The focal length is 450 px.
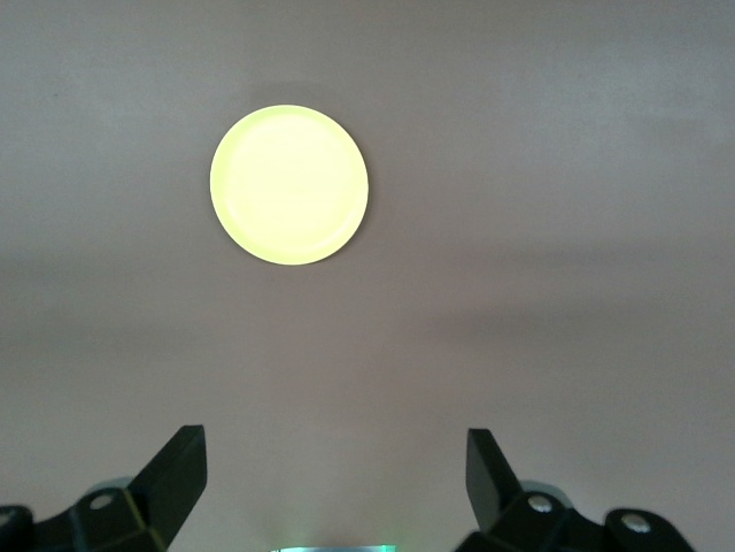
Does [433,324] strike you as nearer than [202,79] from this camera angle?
No

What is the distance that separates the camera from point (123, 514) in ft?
0.335

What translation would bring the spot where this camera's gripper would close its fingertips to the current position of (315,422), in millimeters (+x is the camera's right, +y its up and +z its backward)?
(-67, -144, -460)

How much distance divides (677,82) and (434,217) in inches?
12.85

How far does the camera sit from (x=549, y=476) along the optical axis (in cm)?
66.3

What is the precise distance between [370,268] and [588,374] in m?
0.343

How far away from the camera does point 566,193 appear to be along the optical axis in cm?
55.2

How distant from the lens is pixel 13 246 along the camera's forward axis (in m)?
0.544

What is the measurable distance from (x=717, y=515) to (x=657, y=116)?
2.039 ft

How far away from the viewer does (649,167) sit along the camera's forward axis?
1.796 feet

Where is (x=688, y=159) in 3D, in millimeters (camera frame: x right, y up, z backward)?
(395, 147, -547)

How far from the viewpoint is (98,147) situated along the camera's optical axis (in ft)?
1.701

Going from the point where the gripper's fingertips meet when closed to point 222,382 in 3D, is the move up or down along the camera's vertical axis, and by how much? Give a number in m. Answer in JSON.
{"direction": "down", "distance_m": 0.082}

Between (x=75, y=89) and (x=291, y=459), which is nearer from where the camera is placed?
(x=75, y=89)

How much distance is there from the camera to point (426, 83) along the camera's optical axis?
0.513 m

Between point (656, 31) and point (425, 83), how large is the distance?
27.2 cm

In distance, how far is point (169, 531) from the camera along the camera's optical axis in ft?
0.395

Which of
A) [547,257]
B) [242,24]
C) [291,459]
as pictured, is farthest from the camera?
[291,459]

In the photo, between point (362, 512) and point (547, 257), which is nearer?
point (547, 257)

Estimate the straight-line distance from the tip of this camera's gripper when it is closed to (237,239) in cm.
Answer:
42.3

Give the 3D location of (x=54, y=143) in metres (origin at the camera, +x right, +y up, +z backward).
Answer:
(-0.370, 0.158, -0.516)

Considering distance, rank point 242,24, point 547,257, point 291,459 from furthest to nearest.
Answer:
point 291,459
point 547,257
point 242,24

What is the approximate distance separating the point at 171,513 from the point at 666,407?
28.28 inches

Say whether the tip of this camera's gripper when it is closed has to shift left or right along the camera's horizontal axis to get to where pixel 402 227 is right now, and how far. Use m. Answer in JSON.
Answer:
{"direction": "right", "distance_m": 0.051}

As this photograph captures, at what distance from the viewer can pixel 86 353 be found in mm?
585

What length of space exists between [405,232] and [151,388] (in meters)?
0.403

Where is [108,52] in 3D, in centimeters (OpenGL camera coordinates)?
(-29.3, 25.2, -49.3)
